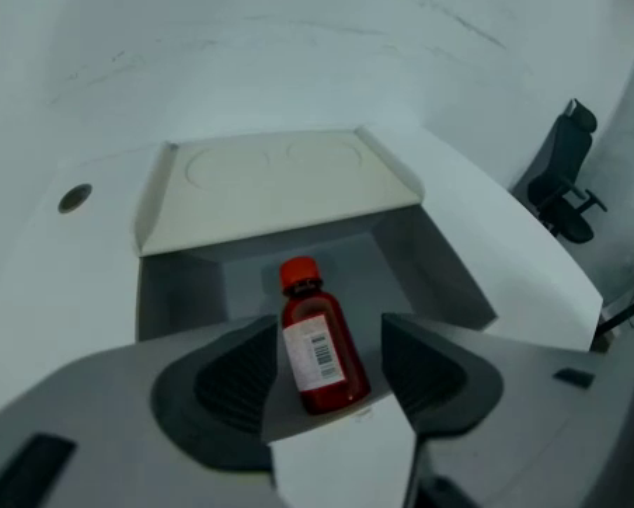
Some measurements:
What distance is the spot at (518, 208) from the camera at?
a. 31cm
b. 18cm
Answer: a. 31cm
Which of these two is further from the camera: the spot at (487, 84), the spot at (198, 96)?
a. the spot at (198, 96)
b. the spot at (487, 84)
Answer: b. the spot at (487, 84)
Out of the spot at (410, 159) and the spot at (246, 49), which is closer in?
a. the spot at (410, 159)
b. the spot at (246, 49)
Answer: b. the spot at (246, 49)
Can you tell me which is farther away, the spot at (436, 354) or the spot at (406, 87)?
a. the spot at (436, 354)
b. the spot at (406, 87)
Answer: b. the spot at (406, 87)
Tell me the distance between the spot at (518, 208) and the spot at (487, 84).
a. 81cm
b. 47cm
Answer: b. 47cm
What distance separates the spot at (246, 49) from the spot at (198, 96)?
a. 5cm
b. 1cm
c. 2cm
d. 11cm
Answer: d. 11cm
